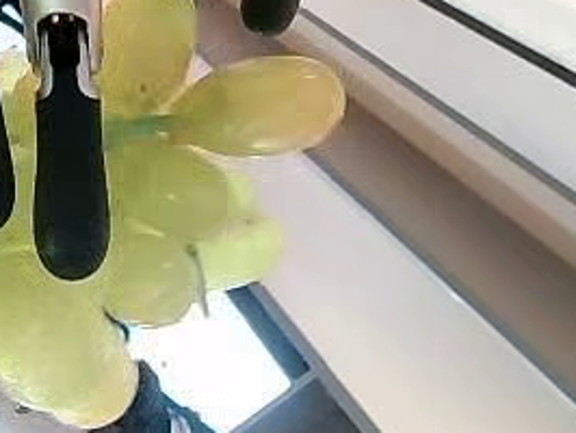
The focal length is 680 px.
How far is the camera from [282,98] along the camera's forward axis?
5.84 inches

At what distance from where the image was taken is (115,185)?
0.163 m

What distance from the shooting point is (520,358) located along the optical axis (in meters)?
1.387

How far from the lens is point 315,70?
153mm

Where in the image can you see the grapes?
[189,117]

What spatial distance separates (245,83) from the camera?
0.490 feet

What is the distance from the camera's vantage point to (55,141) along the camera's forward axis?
0.422ft

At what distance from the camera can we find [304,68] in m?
0.151

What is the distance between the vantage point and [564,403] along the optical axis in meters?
1.333
